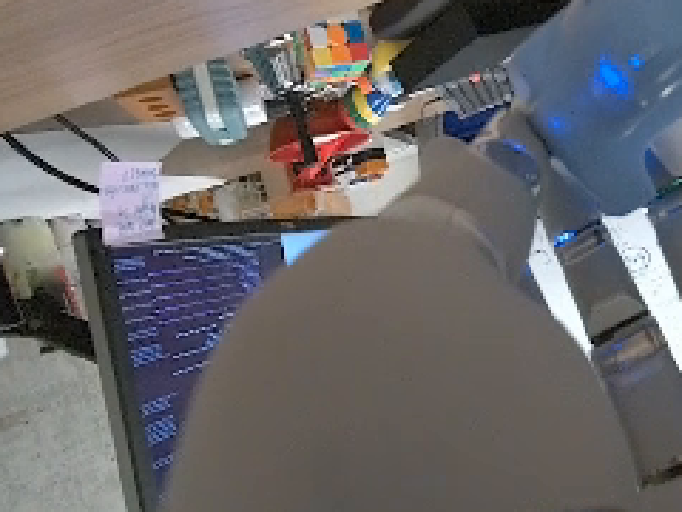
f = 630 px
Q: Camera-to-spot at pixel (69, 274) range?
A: 134.7 cm
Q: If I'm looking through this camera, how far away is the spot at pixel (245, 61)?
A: 72.5 cm
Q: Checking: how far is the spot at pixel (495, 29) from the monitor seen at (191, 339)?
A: 47.4 cm
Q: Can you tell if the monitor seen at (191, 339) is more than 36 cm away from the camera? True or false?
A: true
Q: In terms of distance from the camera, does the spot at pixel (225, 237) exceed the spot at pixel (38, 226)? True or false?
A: false
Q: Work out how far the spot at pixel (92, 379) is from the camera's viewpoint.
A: 160.4 cm
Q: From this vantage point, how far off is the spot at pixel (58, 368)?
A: 154.0 cm
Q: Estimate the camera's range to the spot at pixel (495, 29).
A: 64.0 cm
